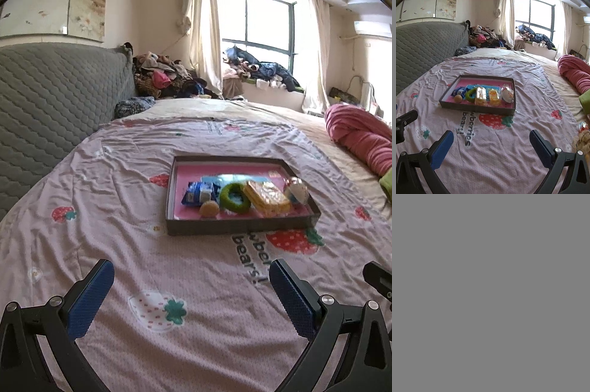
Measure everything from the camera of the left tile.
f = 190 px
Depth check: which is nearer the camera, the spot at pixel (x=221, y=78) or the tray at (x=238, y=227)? The tray at (x=238, y=227).
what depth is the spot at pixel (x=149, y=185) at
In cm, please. 42.1 cm.
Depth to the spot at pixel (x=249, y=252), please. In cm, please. 28.6 cm.
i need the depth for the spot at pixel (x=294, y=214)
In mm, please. 346 mm.
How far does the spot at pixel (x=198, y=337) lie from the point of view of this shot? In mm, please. 170 mm.
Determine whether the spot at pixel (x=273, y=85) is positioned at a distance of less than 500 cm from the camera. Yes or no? Yes.
